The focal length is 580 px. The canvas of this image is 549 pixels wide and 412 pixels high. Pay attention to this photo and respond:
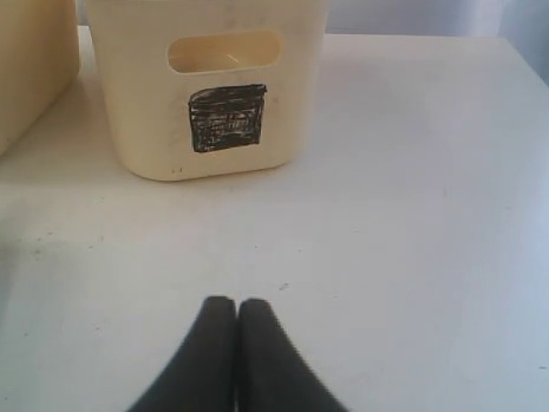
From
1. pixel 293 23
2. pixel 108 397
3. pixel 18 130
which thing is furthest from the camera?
pixel 18 130

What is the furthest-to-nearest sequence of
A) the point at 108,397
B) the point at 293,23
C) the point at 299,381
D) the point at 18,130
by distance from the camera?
the point at 18,130 → the point at 293,23 → the point at 108,397 → the point at 299,381

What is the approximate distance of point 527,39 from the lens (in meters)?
0.75

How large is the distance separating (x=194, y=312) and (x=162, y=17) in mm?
182

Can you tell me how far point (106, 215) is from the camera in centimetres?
41.7

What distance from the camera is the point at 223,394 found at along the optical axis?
0.269 feet

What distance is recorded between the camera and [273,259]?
1.265 feet

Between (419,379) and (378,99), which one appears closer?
(419,379)

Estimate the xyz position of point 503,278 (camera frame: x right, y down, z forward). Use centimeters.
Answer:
(14.2, 4.5, 37.9)

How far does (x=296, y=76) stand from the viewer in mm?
412

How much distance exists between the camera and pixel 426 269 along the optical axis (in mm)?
383

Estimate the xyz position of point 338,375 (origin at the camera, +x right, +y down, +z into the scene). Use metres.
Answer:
(0.033, 0.090, 0.317)

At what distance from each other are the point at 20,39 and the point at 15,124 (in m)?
0.07

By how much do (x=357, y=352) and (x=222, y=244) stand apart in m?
0.12

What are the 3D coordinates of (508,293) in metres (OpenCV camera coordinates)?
(0.141, 0.052, 0.368)

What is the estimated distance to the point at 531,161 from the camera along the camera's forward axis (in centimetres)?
48.6

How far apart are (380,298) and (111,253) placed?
17.6 cm

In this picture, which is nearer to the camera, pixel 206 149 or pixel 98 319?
pixel 98 319

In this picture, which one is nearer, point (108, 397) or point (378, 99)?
point (108, 397)

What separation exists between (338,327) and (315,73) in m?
0.19

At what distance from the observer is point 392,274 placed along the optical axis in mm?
378

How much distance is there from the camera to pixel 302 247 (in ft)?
1.30

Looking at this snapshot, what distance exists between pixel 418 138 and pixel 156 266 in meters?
0.26
